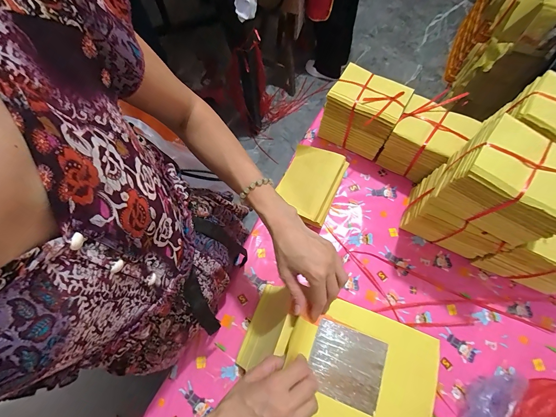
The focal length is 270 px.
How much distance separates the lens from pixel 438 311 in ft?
1.91

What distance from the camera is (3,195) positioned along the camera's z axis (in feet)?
0.50

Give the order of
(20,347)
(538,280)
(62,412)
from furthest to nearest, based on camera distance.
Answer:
(62,412), (538,280), (20,347)

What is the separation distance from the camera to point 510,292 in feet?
1.97

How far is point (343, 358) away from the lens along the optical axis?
1.274 ft

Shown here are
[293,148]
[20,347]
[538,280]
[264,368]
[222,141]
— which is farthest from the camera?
[293,148]

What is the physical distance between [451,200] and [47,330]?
1.815 feet

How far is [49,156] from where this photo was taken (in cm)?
17.8

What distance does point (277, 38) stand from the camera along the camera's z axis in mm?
1542

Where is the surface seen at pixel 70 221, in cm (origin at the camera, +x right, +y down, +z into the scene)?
(-15.0, 1.0, 19.7)

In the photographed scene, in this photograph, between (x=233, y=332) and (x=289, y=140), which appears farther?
(x=289, y=140)

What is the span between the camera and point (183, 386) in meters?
0.53

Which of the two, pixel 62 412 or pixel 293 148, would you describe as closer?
pixel 62 412

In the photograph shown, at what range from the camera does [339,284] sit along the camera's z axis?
38.3cm

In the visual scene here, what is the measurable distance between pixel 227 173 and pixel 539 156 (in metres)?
0.45

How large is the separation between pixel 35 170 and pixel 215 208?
1.009 ft

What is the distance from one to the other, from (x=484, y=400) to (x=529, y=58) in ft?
3.98

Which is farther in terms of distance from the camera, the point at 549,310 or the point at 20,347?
the point at 549,310

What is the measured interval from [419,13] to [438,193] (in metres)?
2.35

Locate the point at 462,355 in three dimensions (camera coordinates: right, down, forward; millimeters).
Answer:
(375, 299, 558)

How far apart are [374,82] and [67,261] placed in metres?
0.66

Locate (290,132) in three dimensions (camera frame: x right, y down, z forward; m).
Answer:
(0.072, -0.448, 1.623)

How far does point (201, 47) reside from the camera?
5.425ft
